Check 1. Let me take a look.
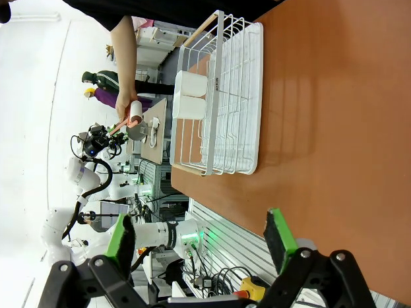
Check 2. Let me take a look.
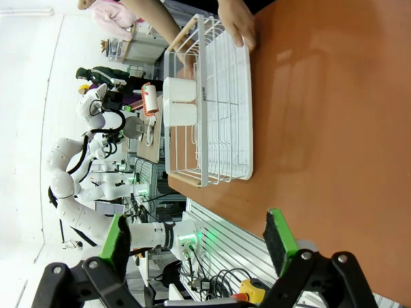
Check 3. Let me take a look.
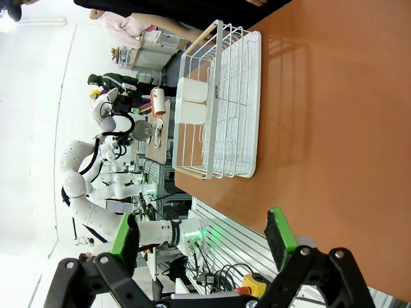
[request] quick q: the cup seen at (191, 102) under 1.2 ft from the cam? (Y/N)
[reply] N
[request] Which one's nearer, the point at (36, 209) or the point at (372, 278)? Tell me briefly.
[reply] The point at (372, 278), it seems.
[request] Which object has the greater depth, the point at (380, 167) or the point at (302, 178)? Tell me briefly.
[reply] The point at (302, 178) is further away.
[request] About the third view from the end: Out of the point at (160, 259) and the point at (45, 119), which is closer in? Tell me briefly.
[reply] The point at (160, 259), I think.
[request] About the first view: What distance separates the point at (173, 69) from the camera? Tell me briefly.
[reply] Its depth is about 10.0 ft.
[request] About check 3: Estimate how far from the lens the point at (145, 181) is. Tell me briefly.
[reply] Approximately 8.1 ft.
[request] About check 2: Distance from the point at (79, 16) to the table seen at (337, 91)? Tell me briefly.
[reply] Roughly 12.5 ft in a straight line.
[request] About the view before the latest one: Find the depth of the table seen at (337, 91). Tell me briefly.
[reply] Its depth is about 1.3 ft.
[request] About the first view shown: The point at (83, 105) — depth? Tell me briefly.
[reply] The point at (83, 105) sits about 9.9 ft away.
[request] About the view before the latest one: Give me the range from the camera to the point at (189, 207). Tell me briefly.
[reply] Maybe 4.0 ft.
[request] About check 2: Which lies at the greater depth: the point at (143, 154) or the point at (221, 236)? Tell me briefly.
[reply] It's the point at (143, 154).
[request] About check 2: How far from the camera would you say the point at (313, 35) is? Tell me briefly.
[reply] Looks like 1.5 ft.
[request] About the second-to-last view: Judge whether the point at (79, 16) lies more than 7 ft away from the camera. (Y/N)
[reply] Y
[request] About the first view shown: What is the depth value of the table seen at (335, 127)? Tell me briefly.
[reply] The camera is 1.3 ft from the table seen at (335, 127).
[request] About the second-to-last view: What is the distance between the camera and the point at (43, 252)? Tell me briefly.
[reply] Around 8.6 ft.
